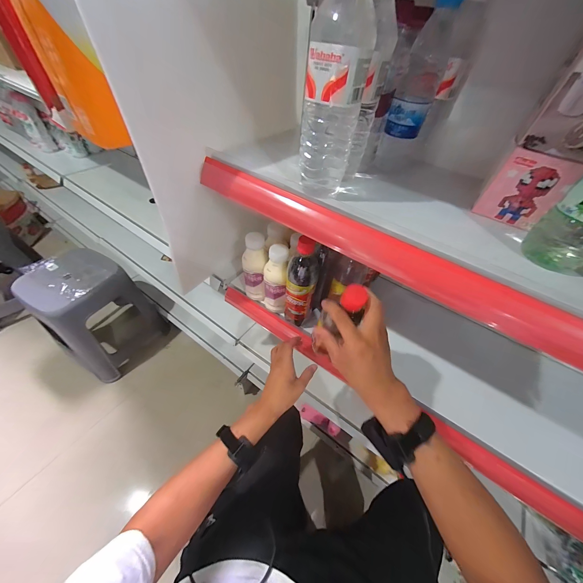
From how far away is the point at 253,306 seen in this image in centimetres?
62.8

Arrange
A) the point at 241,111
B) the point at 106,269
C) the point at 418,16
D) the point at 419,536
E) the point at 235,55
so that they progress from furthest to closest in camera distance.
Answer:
the point at 106,269, the point at 419,536, the point at 241,111, the point at 235,55, the point at 418,16

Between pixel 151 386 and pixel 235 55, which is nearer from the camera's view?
pixel 235 55

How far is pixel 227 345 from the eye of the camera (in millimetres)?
1163

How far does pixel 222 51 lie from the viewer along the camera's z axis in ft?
1.23

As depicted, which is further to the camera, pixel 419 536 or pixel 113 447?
pixel 113 447

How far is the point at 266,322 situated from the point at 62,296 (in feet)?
2.80

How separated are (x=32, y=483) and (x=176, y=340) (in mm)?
699

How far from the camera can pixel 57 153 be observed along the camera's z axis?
3.840 ft

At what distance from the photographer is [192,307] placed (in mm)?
977

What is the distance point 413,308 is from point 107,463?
1348 mm

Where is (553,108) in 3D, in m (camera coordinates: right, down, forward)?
(0.293, -0.205, 0.279)

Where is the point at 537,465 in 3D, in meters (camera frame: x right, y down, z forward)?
(0.465, 0.328, 0.470)

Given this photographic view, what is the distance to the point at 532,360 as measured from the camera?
0.50 metres

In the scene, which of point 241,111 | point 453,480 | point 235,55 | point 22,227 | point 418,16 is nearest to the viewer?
point 453,480

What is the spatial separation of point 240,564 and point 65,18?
2.858 feet

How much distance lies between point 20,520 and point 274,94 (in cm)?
156.4

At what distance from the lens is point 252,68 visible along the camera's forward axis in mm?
414

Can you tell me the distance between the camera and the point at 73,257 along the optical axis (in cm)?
102.7

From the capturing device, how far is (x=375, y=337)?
0.32m

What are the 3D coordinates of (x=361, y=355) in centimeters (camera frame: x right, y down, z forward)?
(9.0, 8.2, 31.8)

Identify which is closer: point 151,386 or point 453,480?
point 453,480

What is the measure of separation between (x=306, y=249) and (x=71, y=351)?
133.6 centimetres
